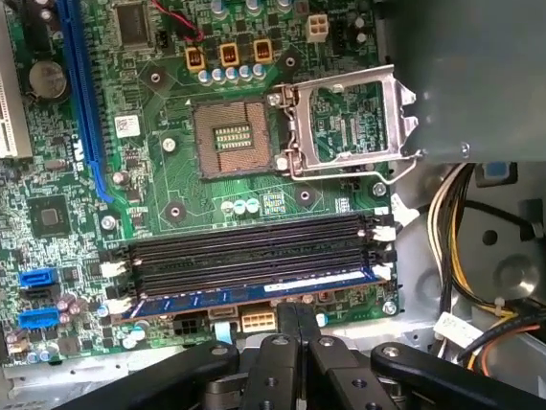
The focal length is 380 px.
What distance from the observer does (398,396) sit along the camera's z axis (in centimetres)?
10.2

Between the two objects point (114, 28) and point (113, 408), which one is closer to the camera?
point (113, 408)

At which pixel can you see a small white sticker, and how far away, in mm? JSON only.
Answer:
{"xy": [125, 125], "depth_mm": 209}

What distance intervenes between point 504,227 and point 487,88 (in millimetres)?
134

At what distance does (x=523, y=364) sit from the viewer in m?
0.190

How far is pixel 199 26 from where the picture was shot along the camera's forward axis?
0.205 metres

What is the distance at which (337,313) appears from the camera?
227 millimetres

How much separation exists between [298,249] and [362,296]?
4.9 centimetres

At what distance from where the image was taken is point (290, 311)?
0.511 feet

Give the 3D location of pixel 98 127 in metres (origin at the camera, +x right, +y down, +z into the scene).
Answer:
(-0.095, -0.042, 0.205)

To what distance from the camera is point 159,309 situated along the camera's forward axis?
194mm

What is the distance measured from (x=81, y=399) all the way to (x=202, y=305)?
105mm

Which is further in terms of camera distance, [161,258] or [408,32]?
[161,258]

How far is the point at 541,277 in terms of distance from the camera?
0.241 meters

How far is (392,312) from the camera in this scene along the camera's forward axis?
0.744 ft

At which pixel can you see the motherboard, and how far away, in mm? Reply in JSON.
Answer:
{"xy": [167, 182], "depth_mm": 214}

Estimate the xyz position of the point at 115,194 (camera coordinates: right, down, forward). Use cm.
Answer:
(-8.9, -0.6, 21.3)

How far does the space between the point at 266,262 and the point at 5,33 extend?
0.608 feet

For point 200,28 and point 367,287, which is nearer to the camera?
point 200,28
